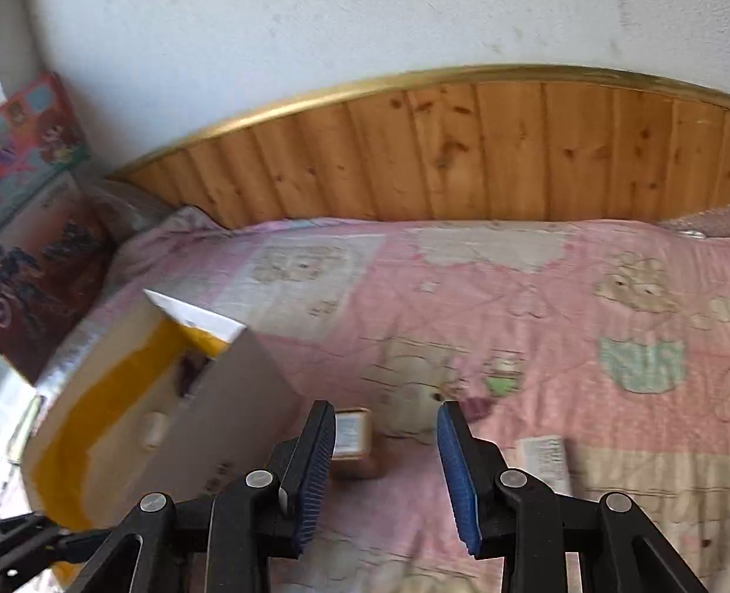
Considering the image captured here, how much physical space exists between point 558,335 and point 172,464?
380 millimetres

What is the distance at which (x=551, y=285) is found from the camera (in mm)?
386

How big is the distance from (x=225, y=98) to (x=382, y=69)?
11.07 inches

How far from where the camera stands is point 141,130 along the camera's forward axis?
0.618 meters

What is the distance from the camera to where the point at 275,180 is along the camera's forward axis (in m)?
0.613

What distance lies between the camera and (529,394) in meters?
0.299

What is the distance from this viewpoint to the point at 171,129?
597 mm

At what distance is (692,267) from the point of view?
331 millimetres

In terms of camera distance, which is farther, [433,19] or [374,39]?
[374,39]

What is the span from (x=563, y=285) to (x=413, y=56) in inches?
13.72

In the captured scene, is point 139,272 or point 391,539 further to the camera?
point 139,272

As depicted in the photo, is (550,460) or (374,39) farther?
(374,39)

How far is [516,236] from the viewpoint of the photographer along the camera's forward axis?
0.466m

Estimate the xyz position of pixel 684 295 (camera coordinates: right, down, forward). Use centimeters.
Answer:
(38.3, -0.8, 30.8)

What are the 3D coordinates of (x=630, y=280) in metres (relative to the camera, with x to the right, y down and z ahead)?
(0.323, -0.025, 0.354)

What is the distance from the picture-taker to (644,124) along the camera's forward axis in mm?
324

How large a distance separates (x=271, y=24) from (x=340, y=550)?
641mm

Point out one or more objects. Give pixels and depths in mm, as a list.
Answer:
- gold tin (353,442): 265 mm
